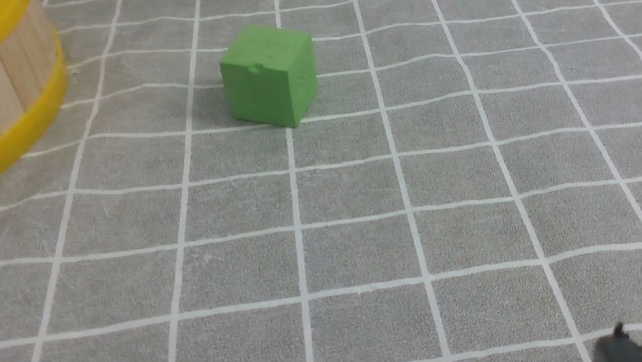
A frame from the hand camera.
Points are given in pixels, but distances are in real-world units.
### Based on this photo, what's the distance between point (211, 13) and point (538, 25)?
approx 19.7 cm

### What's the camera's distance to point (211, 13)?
46.6 cm or so.

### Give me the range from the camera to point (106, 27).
It's 46.3 cm away.

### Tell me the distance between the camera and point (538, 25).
Approximately 41.9 cm.

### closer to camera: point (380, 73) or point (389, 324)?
It looks like point (389, 324) is nearer.

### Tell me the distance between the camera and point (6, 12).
Point (6, 12) sits about 35.4 cm away.

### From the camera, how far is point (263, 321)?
About 28.0 cm.

